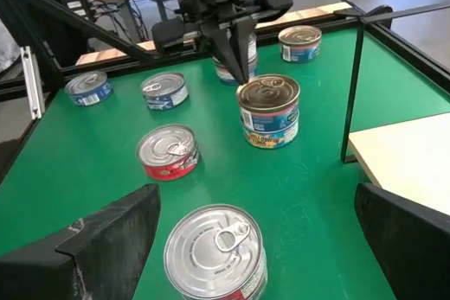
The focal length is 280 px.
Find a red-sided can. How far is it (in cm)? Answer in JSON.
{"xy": [168, 151], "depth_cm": 38.7}
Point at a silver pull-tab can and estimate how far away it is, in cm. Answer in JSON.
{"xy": [215, 250], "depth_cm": 23.9}
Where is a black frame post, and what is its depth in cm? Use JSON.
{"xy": [352, 92], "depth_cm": 29.0}
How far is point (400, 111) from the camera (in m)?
0.418
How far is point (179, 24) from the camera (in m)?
0.340
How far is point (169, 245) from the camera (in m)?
0.248
